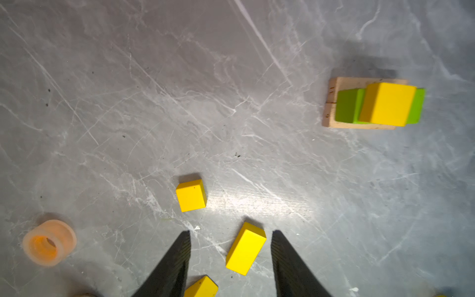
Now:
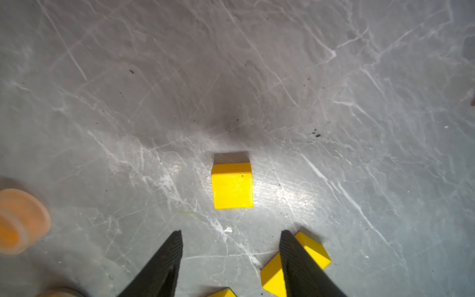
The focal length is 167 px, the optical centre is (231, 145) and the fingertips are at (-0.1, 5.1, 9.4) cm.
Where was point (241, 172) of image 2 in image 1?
[194, 185]
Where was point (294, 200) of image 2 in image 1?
[235, 199]
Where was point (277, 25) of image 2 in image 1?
[200, 101]
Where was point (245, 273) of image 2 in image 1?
[216, 261]
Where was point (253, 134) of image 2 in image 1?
[200, 161]
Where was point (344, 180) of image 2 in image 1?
[263, 181]
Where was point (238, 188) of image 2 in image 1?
[194, 196]
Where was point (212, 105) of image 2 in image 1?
[172, 148]
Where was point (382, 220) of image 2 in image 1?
[298, 205]
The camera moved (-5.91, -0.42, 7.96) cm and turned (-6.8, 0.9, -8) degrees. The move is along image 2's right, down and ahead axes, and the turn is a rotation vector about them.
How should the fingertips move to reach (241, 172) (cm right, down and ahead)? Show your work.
In image 1: (194, 185)
Lens distortion: small
With the camera's turn undone = (194, 185) rotated by (6.8, -0.9, 8) degrees = (188, 159)
Parallax in x = 188 - 241 = -53 px
Pixels from centre = 188 - 231 = -43 px
Depth = (focal length · move right - pixels from centre · move ahead) / parallax = (167 · (-5.91) - (-43) · 7.96) / (-53) = (-986.97 - (-342.28)) / (-53) = -644.69 / (-53) = 12.2 cm
Right of the camera = (x - centre x) · depth / focal length = (241 - 231) · 12.2 / 167 = 0.7 cm
Down from the camera = (y - centre y) · depth / focal length = (172 - 145) · 12.2 / 167 = 2.0 cm
Offset = (right, down, depth) - fingertips = (0.7, 2.0, 12.2) - (-0.1, 5.1, 9.4) = (0.8, -3.1, 2.8) cm
Is that point where the fingertips would close? no
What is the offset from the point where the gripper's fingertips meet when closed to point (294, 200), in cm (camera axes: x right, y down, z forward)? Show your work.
In image 1: (235, 199)
Lens distortion: small
With the camera's turn undone = (235, 199) rotated by (6.8, -0.9, 8) degrees = (226, 178)
Parallax in x = 226 - 294 = -68 px
Pixels from centre = 226 - 231 = -5 px
Depth = (focal length · move right - pixels from centre · move ahead) / parallax = (167 · (-5.91) - (-5) · 7.96) / (-68) = (-986.97 - (-39.8)) / (-68) = -947.17 / (-68) = 13.9 cm
Right of the camera ≈ 5.2 cm
Down from the camera ≈ 4.3 cm
Offset = (right, down, depth) - fingertips = (5.2, 4.3, 13.9) - (-0.1, 5.1, 9.4) = (5.3, -0.8, 4.5) cm
Is that point where the fingertips would close? no
